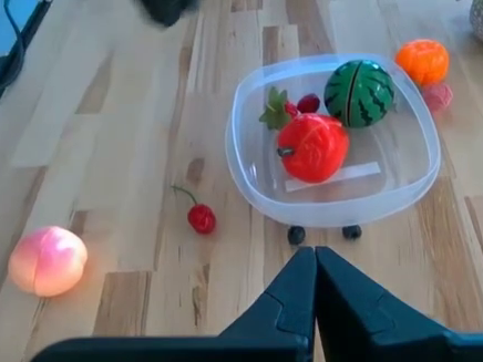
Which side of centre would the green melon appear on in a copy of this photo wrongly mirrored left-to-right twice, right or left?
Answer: right
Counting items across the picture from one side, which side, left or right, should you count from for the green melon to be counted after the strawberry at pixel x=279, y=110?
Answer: left
